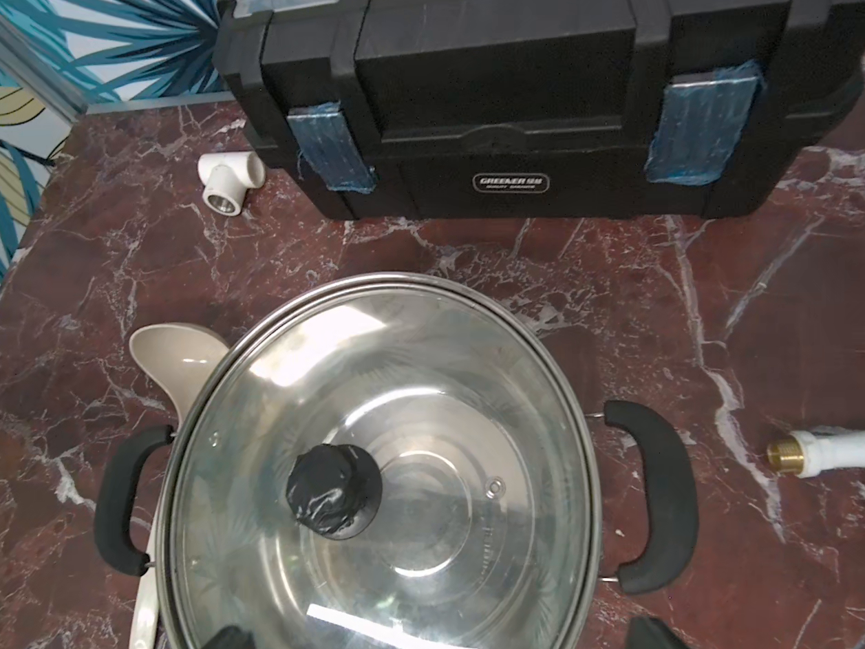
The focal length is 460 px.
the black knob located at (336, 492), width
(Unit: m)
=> It measures about 0.046 metres.
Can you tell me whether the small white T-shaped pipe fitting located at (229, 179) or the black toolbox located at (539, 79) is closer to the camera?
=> The black toolbox sits closer.
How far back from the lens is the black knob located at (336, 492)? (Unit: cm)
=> 21.7 centimetres, roughly.
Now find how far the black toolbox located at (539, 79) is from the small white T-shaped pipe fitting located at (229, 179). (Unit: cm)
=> Roughly 34.9 centimetres in a straight line.
